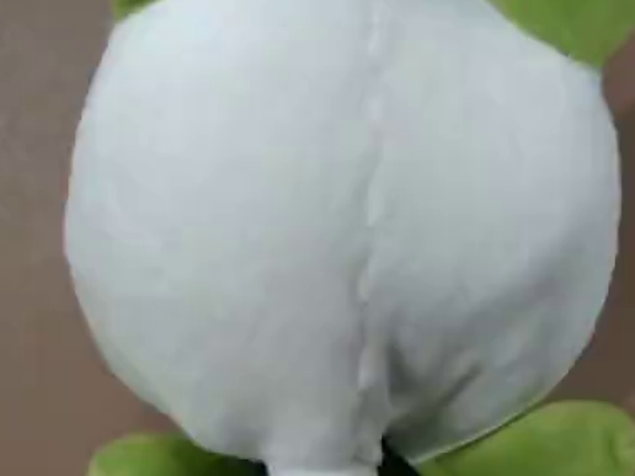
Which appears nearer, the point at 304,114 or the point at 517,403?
the point at 304,114

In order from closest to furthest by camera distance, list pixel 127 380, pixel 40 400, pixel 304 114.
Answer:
pixel 304 114 < pixel 127 380 < pixel 40 400

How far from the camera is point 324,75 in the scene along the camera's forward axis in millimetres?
107

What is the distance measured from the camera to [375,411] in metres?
0.118

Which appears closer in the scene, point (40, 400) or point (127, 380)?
point (127, 380)

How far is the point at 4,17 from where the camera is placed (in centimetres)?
22.6

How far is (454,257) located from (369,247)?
1.5 cm

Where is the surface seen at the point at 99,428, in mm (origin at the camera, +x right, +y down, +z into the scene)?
(-71, 63, 218)

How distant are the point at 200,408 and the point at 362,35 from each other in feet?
0.237

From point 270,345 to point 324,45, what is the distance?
0.169ft

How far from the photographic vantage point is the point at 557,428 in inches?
5.58

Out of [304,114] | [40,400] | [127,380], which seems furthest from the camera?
[40,400]

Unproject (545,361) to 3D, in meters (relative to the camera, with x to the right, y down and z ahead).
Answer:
(0.047, 0.025, 0.129)

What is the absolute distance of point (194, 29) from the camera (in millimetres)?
111

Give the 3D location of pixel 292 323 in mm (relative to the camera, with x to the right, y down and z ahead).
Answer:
(-4, 14, 110)

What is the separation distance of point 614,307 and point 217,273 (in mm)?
141

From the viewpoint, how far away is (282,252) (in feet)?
0.351

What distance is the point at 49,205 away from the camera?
22.2 cm

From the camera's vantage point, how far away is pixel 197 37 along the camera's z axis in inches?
4.34

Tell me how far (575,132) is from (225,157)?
0.064 meters

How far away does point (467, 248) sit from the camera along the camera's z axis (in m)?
0.111

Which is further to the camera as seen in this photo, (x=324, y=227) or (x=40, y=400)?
(x=40, y=400)

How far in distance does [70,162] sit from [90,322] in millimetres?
111
